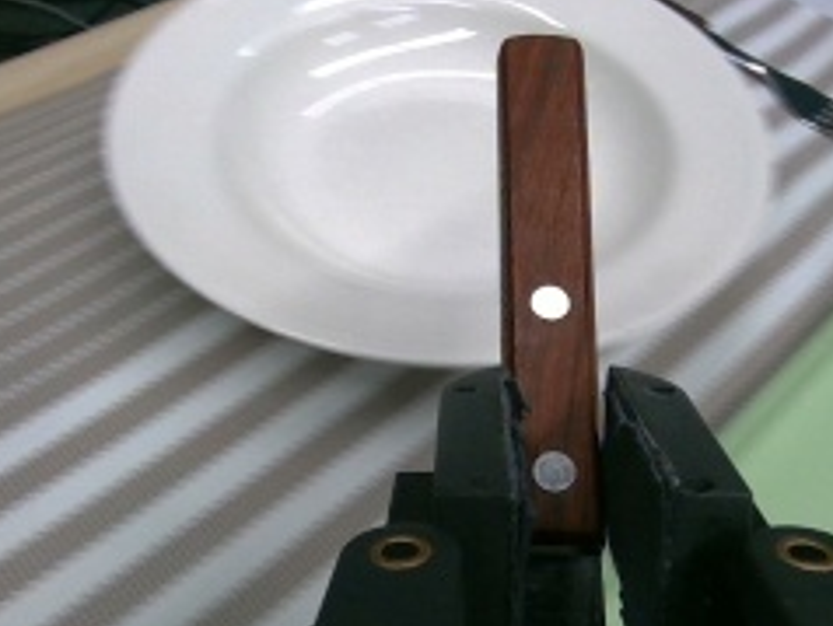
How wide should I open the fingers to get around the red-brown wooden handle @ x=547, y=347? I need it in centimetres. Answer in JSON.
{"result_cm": 1.2}
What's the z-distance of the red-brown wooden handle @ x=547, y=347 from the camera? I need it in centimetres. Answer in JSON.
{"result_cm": 10.1}
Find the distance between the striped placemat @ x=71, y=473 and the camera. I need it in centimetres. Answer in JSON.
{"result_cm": 20.5}
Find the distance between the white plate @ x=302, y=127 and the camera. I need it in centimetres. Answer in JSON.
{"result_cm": 27.6}
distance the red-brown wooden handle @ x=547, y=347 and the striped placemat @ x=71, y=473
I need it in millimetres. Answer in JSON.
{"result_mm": 162}
